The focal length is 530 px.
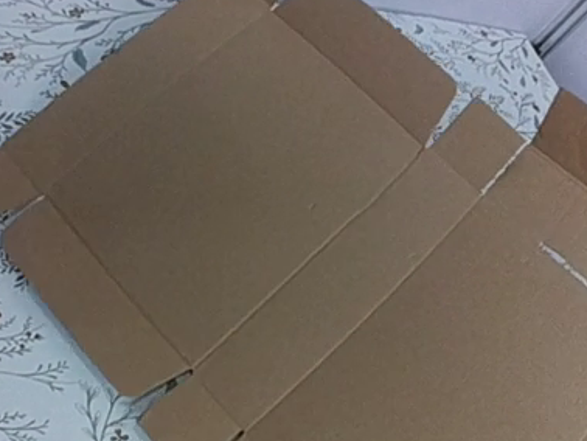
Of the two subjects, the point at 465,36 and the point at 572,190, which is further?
the point at 465,36

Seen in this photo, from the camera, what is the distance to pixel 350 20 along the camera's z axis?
407 mm

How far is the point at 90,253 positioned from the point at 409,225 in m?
0.227

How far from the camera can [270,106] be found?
1.289 ft

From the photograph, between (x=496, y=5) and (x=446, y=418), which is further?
(x=496, y=5)

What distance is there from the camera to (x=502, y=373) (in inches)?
12.98

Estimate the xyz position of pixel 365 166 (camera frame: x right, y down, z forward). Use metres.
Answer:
(0.052, -0.039, 0.378)

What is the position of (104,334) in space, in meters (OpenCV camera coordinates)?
(-0.130, 0.079, 0.345)

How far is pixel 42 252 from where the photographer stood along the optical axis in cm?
35.8

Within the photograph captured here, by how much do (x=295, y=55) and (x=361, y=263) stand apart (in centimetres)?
17.3

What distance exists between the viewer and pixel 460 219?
1.197 feet

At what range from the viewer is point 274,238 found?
0.364 meters

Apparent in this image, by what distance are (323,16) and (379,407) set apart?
30.3cm

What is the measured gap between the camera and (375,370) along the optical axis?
33.7 centimetres

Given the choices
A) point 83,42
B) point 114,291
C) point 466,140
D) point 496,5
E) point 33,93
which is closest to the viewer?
point 114,291

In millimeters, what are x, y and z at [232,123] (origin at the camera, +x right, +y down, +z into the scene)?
(-45, -72, 389)

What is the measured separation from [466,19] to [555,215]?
512mm

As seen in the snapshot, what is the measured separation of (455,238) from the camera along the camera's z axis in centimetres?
36.1

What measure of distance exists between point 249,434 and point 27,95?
342mm

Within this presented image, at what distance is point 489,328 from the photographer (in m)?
0.340

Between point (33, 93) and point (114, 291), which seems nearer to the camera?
point (114, 291)

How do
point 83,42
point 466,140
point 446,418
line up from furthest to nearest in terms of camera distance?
point 83,42 → point 466,140 → point 446,418

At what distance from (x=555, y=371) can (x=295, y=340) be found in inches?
7.17
